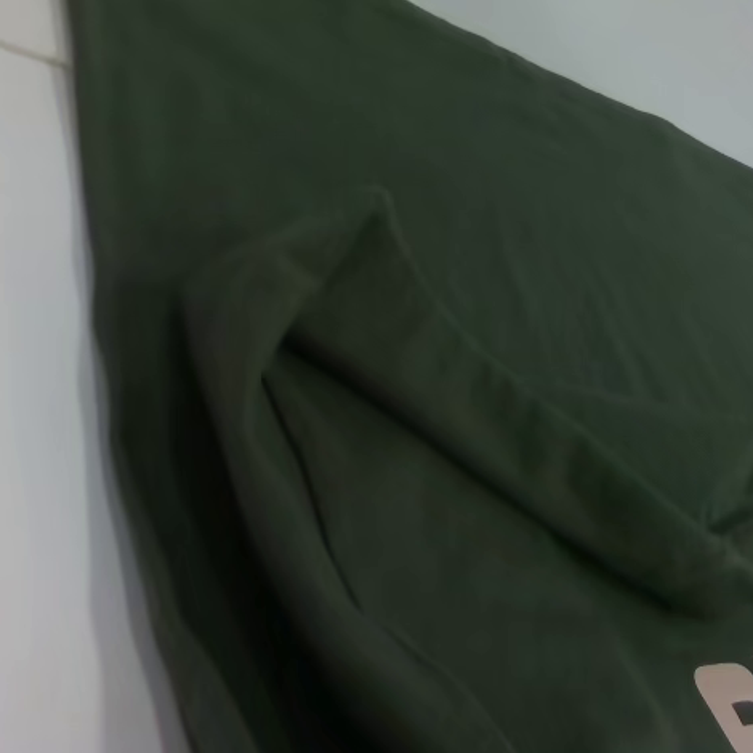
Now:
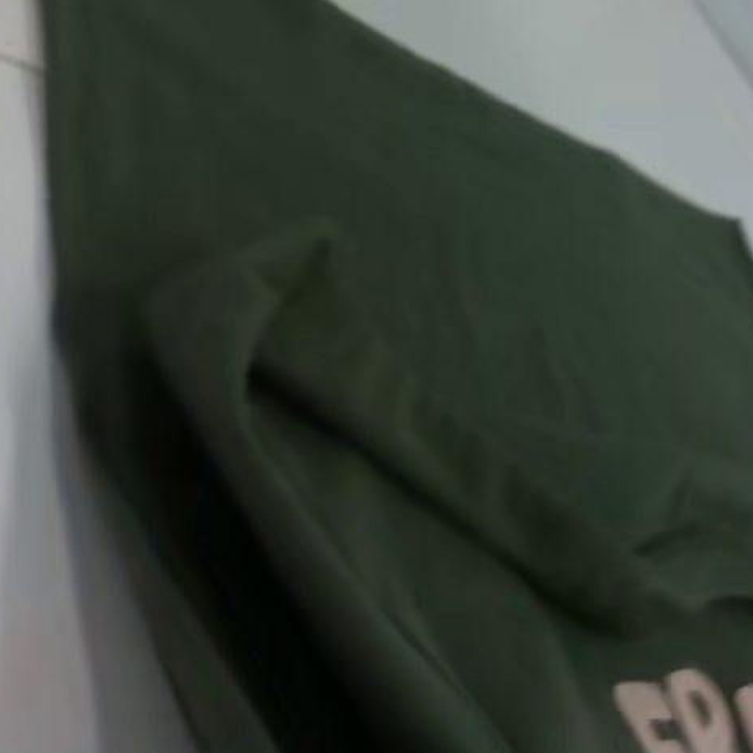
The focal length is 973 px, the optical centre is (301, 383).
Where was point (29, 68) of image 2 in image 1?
[58, 65]
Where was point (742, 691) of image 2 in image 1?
out of view
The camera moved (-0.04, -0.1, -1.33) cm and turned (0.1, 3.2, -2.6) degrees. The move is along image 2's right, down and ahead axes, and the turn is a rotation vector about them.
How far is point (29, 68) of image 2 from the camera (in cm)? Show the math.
Same point in image 1: (58, 65)
Lens distortion: small
Without the rotation = (58, 65) rotated by (-0.1, -3.2, 2.6) degrees = (15, 50)
Parallax in y = 50 - 68 = -18 px
Pixels from centre = 50 - 383 = -333 px
Depth = (focal length * move down - pixels from centre * move ahead) / parallax = (973 * (-0.1) - (-333) * (-1.33)) / (-18) = (-97.3 - 442.89) / (-18) = -540.19 / (-18) = 30.0 cm
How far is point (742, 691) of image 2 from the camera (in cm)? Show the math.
Same point in image 1: out of view, so can't triangulate
Depth ~ 35.6 cm
